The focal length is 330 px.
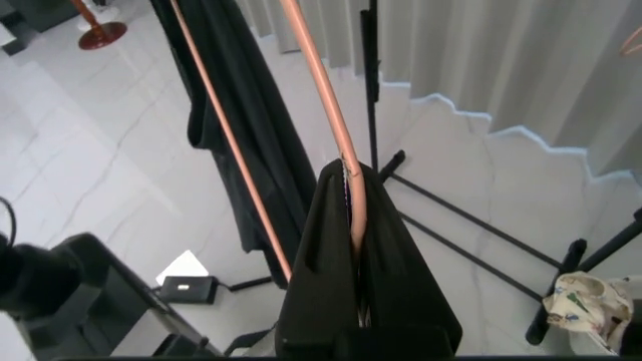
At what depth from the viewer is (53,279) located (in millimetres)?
435

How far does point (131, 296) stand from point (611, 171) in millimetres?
1572

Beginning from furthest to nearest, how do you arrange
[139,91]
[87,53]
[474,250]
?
[87,53] > [139,91] > [474,250]

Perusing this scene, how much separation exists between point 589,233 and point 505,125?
0.530 meters

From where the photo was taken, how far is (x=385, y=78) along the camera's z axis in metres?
1.739

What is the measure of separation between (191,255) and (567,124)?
156.6 centimetres

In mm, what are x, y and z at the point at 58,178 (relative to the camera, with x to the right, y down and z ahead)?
(-1382, 4, 1726)

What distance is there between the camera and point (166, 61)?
7.212ft

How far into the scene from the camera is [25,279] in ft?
1.351

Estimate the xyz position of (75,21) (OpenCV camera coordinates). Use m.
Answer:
(-2.134, -1.395, 2.860)

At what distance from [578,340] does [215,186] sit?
136.1 centimetres

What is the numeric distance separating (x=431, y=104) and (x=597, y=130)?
659 mm

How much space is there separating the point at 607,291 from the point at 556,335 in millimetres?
544

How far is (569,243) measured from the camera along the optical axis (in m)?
1.102

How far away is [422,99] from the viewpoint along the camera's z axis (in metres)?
1.627

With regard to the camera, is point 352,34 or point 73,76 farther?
point 73,76

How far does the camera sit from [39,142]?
1947 millimetres

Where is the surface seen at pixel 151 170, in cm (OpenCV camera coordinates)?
(-83.4, -3.8, 164.3)

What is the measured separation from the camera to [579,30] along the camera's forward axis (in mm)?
1010

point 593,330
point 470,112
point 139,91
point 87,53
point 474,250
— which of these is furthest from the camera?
point 87,53

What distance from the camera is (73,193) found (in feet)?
5.396

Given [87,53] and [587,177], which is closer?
[587,177]

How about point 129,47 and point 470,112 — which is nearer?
point 470,112
